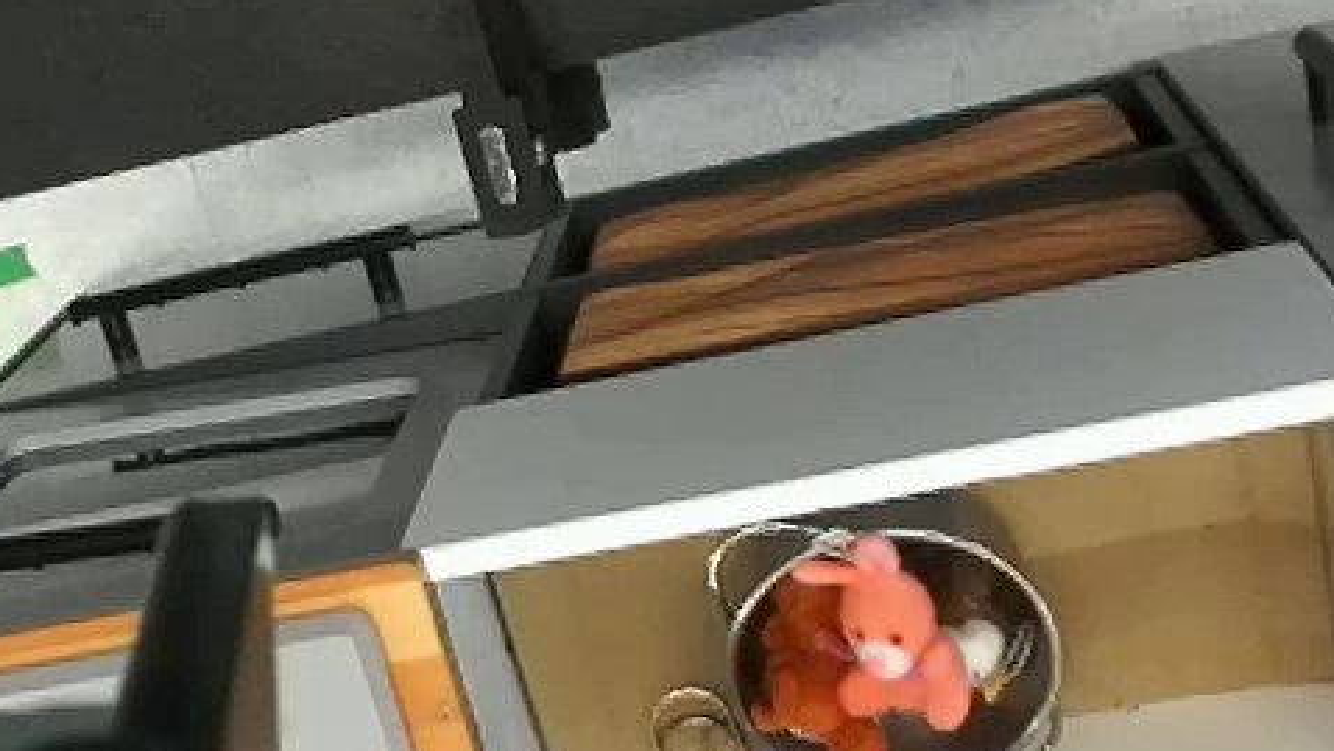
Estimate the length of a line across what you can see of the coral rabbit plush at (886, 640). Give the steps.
True size ≈ 6.8 cm
Endpoints: (852, 544), (912, 712)
Size in pixels = √((912 - 852)² + (712 - 544)²) = 178 px
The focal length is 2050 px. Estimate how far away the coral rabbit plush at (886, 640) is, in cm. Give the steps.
Distance from the camera = focal length · true size / size in pixels = 2050 · 6.8 / 178 = 78.3 cm
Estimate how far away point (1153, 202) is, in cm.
95.8
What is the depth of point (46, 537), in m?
0.857
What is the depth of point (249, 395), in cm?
107.7
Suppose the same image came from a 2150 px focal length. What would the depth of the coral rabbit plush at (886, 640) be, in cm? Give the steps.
Distance from the camera = focal length · true size / size in pixels = 2150 · 6.8 / 178 = 82.1 cm
